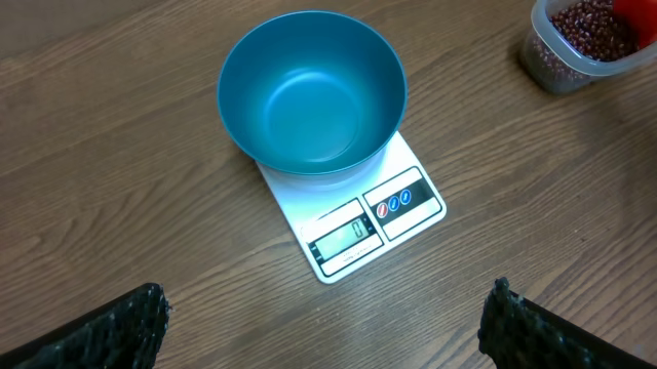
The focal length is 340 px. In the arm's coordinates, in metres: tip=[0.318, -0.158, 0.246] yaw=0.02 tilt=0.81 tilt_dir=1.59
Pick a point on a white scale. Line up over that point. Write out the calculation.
White scale: at (359, 209)
Going straight down, the gripper lands at: (326, 305)
Offset right in the picture: about 0.032 m
Offset up in the picture: about 0.092 m
Picture right, in the arm's axes = (cos(yaw), sin(yaw)) = (cos(0.02), sin(0.02)) = (1.000, 0.020)
Picture up, in the arm's axes = (-sin(yaw), cos(yaw)) = (-0.020, 1.000)
Move = offset right * picture right + offset up * picture up = 0.032 * (1.000, 0.020) + 0.092 * (-0.020, 1.000) = (0.030, 0.093) m
Goal = tip + move = (0.318, -0.158) + (0.030, 0.093) = (0.348, -0.065) m
Length of the move = sqrt(0.030^2 + 0.093^2) = 0.098 m
Lined up already (within 0.02 m)? 0.098 >= 0.02, so no
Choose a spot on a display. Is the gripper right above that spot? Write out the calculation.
Display: at (350, 234)
Going straight down, the gripper lands at: (326, 305)
Offset right in the picture: about 0.022 m
Offset up in the picture: about 0.068 m
Picture right, in the arm's axes = (cos(yaw), sin(yaw)) = (cos(0.02), sin(0.02)) = (1.000, 0.020)
Picture up, in the arm's axes = (-sin(yaw), cos(yaw)) = (-0.020, 1.000)
Move = offset right * picture right + offset up * picture up = 0.022 * (1.000, 0.020) + 0.068 * (-0.020, 1.000) = (0.021, 0.068) m
Goal = tip + move = (0.318, -0.158) + (0.021, 0.068) = (0.339, -0.090) m
Length of the move = sqrt(0.021^2 + 0.068^2) = 0.071 m
Lined up (within 0.02 m)? 0.071 >= 0.02, so no
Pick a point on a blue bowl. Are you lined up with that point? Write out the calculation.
Blue bowl: at (313, 88)
Going straight down, the gripper lands at: (326, 305)
Offset right in the picture: about -0.018 m
Offset up in the picture: about 0.220 m
Picture right, in the arm's axes = (cos(yaw), sin(yaw)) = (cos(0.02), sin(0.02)) = (1.000, 0.020)
Picture up, in the arm's axes = (-sin(yaw), cos(yaw)) = (-0.020, 1.000)
Move = offset right * picture right + offset up * picture up = -0.018 * (1.000, 0.020) + 0.220 * (-0.020, 1.000) = (-0.022, 0.220) m
Goal = tip + move = (0.318, -0.158) + (-0.022, 0.220) = (0.296, 0.062) m
Length of the move = sqrt((-0.022)^2 + 0.220^2) = 0.221 m
Lined up (within 0.02 m)? 0.221 >= 0.02, so no
